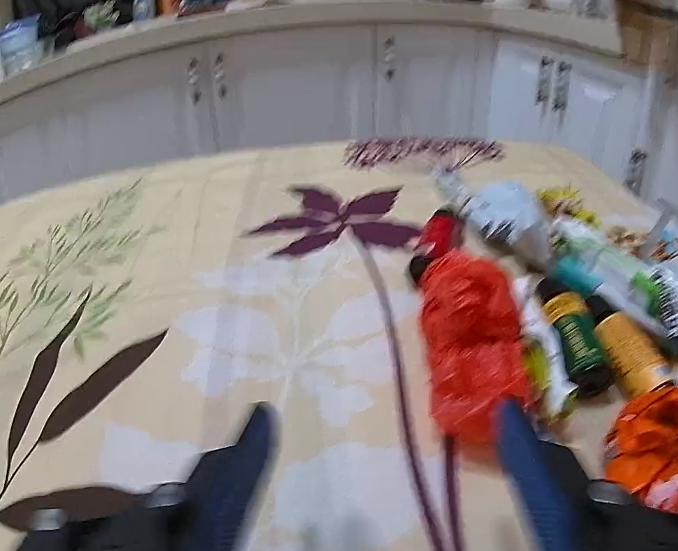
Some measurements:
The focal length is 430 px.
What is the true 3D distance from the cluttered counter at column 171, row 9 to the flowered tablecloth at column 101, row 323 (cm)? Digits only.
155.0

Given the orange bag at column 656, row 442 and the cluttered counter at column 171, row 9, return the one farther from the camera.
cluttered counter

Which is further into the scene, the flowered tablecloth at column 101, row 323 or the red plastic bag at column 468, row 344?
flowered tablecloth

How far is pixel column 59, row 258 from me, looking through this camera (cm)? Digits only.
30.3

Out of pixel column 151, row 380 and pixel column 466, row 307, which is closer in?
pixel column 466, row 307

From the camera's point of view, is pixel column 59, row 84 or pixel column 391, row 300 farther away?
pixel column 59, row 84

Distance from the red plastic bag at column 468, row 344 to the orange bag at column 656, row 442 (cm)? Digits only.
8.5

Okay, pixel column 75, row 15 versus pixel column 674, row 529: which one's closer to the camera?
pixel column 674, row 529

